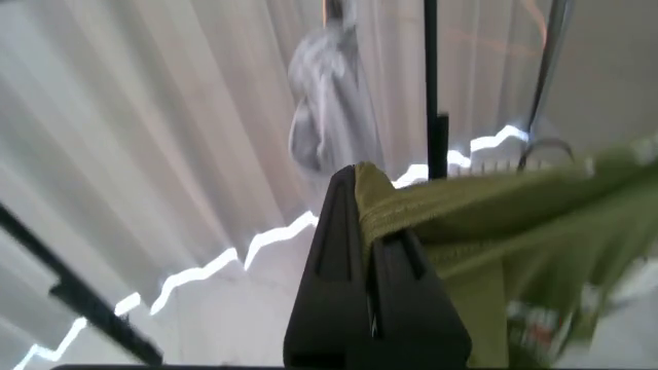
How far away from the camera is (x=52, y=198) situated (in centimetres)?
102.5

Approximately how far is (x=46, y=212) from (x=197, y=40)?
71.2cm

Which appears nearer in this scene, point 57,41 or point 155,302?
point 57,41

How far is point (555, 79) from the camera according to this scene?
1.432 meters

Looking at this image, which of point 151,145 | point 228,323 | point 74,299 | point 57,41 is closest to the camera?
point 74,299

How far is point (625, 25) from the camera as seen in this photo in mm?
1147

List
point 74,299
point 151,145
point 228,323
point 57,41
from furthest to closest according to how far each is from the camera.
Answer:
point 228,323
point 151,145
point 57,41
point 74,299

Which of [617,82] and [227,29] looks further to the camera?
[617,82]

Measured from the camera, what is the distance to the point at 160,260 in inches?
52.43

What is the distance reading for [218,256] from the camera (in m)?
1.428

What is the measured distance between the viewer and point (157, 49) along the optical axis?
0.946 m

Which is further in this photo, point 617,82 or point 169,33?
point 617,82

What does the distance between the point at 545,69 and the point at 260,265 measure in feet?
5.043

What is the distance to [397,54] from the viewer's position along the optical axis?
1.272 metres

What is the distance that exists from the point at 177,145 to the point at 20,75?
41.8 cm

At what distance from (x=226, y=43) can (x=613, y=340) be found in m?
1.446

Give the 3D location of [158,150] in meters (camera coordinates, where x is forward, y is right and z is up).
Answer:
(1.098, -0.554, 0.120)

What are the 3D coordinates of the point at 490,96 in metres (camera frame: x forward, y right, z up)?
(1.588, 0.784, 0.434)

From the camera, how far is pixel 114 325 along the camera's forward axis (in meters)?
0.598

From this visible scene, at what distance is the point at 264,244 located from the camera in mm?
1489

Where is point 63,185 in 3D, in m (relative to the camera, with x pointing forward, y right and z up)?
(1.026, -0.818, 0.004)

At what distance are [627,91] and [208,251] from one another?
5.637 ft

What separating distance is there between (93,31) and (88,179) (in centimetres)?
45.5
